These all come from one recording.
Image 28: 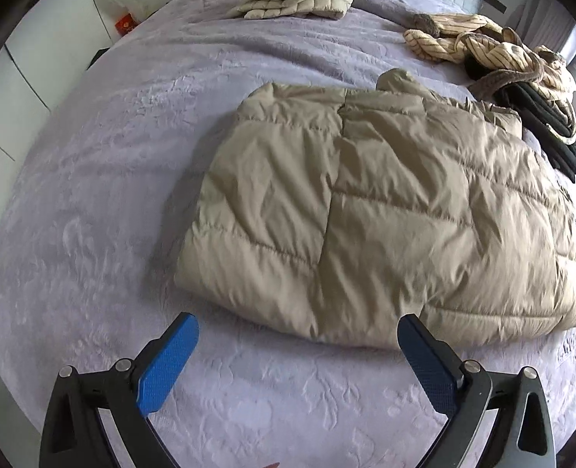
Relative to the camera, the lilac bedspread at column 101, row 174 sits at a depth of 25.5 cm.
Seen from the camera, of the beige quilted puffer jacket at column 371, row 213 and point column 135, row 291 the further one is point column 135, row 291.
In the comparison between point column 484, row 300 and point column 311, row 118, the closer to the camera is point column 484, row 300.
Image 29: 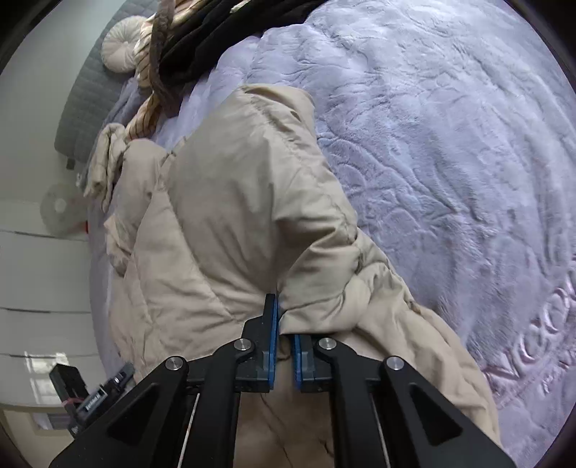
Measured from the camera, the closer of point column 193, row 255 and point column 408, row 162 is point column 408, row 162.
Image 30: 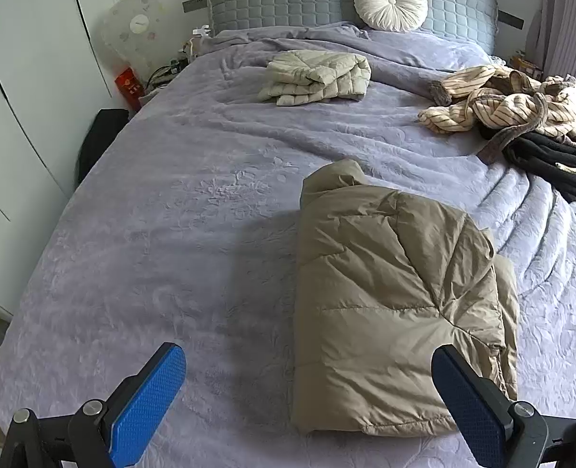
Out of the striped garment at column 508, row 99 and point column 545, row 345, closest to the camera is point column 545, row 345.
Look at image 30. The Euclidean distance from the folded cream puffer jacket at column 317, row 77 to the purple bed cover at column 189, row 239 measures 57.7 cm.
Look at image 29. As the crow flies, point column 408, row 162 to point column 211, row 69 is 34.9 cm.
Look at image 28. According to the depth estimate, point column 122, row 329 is 18.0 cm from the camera.
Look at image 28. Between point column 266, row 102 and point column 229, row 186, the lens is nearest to point column 229, row 186.
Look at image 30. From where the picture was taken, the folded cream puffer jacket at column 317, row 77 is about 74.5 cm away.
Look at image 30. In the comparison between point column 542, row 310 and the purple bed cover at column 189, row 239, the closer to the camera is point column 542, row 310.
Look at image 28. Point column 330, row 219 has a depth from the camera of 16.5 cm.
